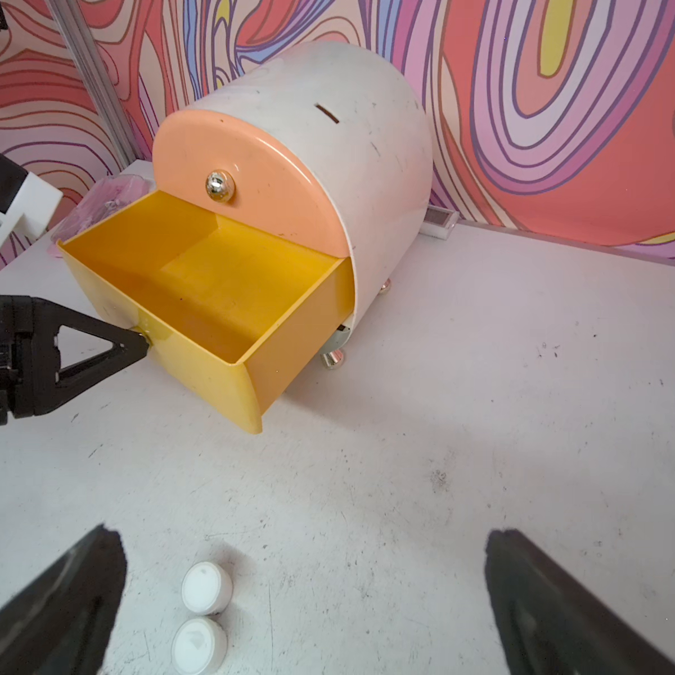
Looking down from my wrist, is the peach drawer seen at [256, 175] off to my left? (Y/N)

Y

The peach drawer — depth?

29.0 centimetres

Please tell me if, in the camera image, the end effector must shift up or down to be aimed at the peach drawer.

up

